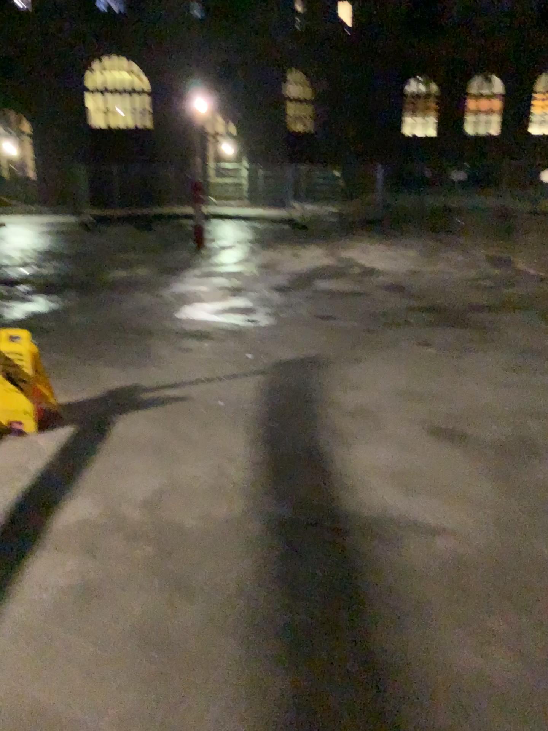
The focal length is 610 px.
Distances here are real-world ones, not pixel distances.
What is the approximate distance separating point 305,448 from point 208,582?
1.27m

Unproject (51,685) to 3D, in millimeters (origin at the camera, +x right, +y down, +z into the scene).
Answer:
(-741, 1097, 2027)

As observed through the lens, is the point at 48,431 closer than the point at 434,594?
No

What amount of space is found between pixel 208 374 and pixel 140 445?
1.34 metres

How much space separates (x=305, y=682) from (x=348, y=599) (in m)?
0.44

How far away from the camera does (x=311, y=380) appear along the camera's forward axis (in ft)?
15.8

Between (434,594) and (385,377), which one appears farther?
(385,377)

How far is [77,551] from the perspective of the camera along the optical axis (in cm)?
271

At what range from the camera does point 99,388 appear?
4.61 metres

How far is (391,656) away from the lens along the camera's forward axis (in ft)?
6.95

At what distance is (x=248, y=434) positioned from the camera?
3.82m

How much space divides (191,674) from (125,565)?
679 mm

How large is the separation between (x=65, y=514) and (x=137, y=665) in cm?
109

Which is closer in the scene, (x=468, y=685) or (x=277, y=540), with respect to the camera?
(x=468, y=685)

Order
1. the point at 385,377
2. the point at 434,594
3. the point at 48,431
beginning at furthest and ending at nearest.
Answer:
1. the point at 385,377
2. the point at 48,431
3. the point at 434,594

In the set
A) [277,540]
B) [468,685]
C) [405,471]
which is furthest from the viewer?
[405,471]

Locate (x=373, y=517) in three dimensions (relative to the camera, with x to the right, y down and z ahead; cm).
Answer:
(49, 77, 293)

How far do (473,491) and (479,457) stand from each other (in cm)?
39

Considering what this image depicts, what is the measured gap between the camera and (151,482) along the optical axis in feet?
10.7

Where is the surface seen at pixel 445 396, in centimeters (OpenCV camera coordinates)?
(125, 29, 438)

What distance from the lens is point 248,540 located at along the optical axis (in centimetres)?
278

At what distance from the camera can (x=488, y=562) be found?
2.60m

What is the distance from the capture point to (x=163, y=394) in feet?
14.7
